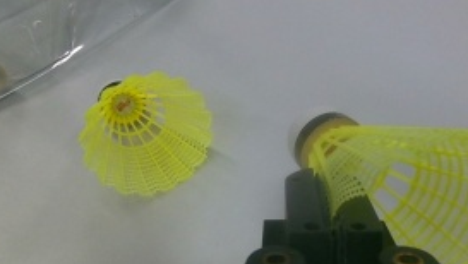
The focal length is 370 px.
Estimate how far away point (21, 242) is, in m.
0.196
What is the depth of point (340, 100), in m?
0.226
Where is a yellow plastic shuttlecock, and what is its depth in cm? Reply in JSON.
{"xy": [146, 136], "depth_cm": 22.1}
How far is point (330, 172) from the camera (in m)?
0.113
